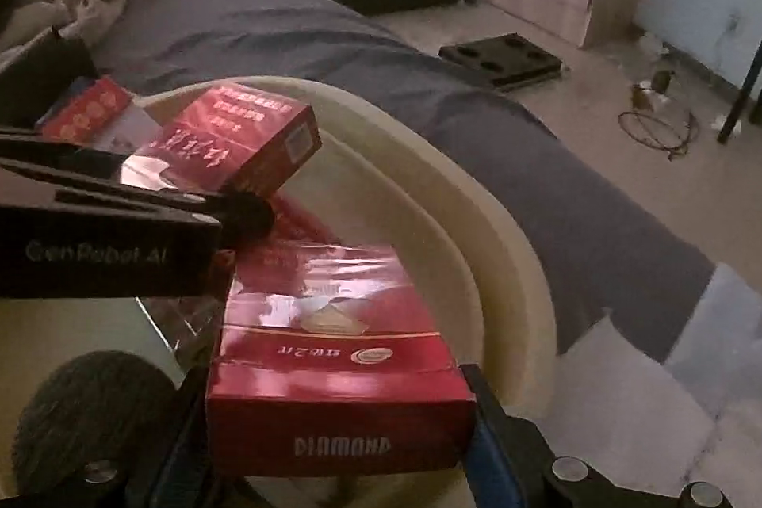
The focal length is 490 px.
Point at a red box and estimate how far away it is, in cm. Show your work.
Pixel: (333, 368)
Endpoints: (215, 359), (453, 359)
Apparent span = 453 − 215 = 238 px
Physical span ≈ 5.0 cm
Depth = focal length × physical span ÷ apparent span = 490 × 5.0 ÷ 238 = 10.3 cm
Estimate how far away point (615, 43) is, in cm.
162.3
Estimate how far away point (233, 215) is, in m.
0.147
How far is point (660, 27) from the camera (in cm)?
144.1
